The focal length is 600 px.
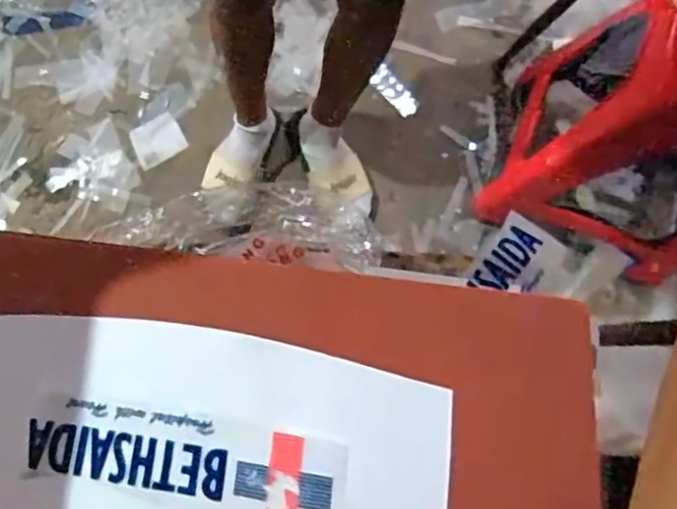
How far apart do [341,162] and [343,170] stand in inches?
0.60

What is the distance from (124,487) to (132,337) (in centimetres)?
7.4

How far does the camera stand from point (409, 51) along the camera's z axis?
1.280 m

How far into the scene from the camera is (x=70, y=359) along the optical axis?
322mm

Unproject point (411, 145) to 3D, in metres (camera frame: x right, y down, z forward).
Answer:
(0.145, -0.224, 1.255)

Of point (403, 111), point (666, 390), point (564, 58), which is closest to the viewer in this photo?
point (666, 390)

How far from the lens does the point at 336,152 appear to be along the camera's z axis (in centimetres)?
112.2

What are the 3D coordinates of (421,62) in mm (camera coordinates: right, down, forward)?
(173, -404, 1278)

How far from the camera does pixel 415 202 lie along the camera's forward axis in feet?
4.049

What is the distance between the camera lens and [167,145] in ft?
3.808

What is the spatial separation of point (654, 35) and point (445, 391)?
2.279 feet

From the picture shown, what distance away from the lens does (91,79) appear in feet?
3.826

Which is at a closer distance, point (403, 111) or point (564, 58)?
point (564, 58)

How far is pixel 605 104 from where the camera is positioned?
87.8 cm

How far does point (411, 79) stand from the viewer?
4.165 feet

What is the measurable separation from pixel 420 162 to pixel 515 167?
213 millimetres

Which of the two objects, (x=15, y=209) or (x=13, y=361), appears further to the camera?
(x=15, y=209)

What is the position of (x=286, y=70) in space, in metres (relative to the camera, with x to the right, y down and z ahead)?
(-0.105, -0.385, 1.230)

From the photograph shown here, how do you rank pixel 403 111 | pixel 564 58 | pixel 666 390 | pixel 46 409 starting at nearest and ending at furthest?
pixel 666 390, pixel 46 409, pixel 564 58, pixel 403 111

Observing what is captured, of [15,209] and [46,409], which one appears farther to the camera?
[15,209]

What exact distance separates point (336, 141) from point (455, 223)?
0.929 feet

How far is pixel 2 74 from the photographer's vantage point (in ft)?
3.706

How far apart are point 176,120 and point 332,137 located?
32.4cm
